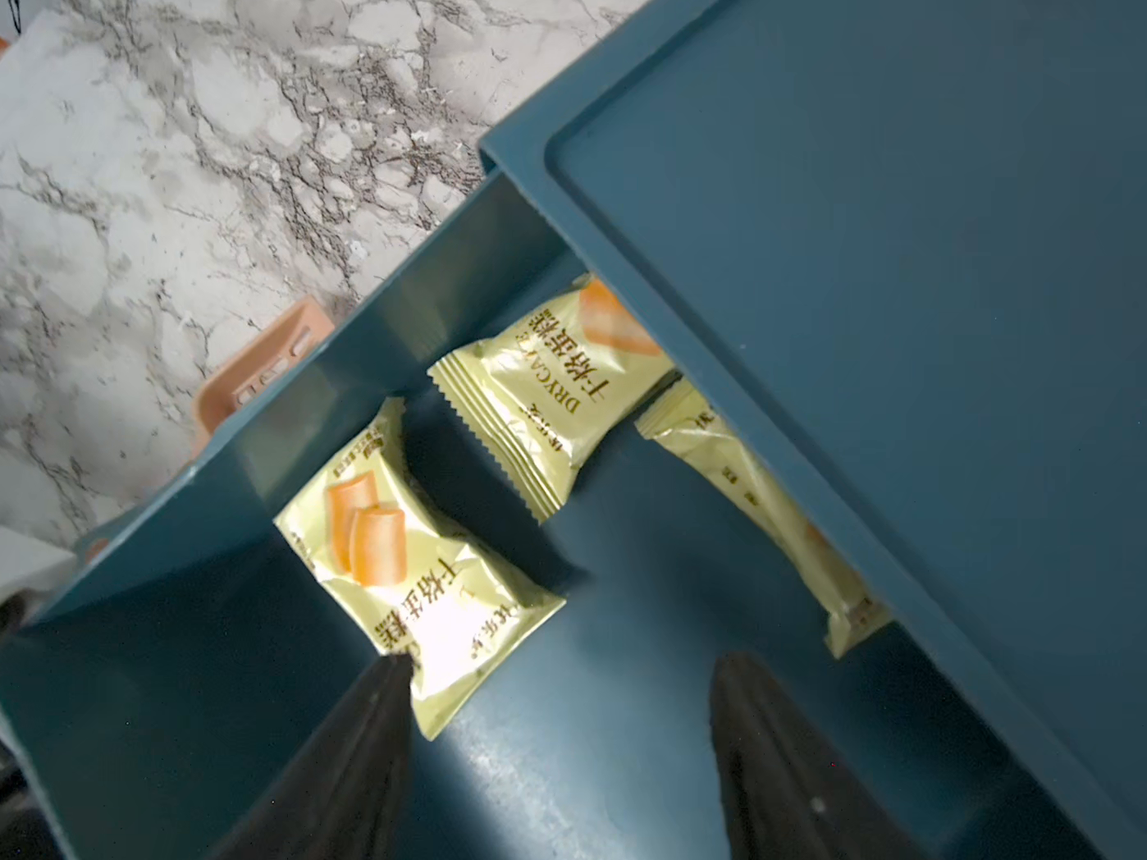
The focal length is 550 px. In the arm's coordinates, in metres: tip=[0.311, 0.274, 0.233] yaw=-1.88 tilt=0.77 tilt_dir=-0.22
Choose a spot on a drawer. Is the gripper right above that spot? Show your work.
Drawer: at (652, 613)
Spot straight below the gripper: (573, 639)
Gap right in the picture ≈ 0.023 m
Gap up in the picture ≈ 0.007 m
Picture right, in the arm's axes = (cos(yaw), sin(yaw)) = (cos(-1.88), sin(-1.88)) = (-0.304, -0.953)
Picture up, in the arm's axes = (-sin(yaw), cos(yaw)) = (0.953, -0.304)
Move = gap right × picture right + gap up × picture up = 0.023 × (-0.304, -0.953) + 0.007 × (0.953, -0.304) = (0.000, -0.024) m
Target = tip + move = (0.311, 0.274) + (0.000, -0.024) = (0.311, 0.250) m
Length of the move = √(0.000² + (-0.024)²) = 0.024 m
Lined up (within 0.02 m)? 0.024 ≥ 0.02, so no
